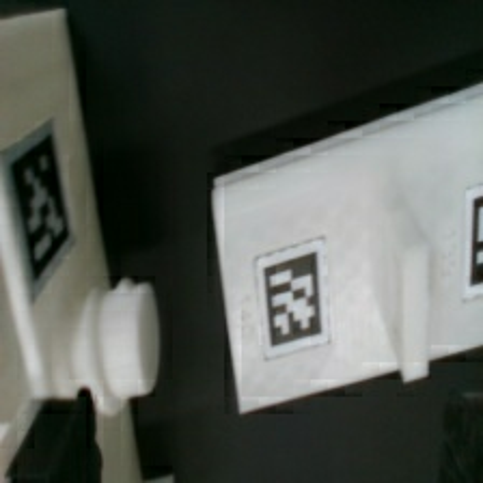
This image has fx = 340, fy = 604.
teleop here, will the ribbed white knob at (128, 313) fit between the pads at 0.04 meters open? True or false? true
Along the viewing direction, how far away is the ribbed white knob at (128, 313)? approximately 0.106 meters
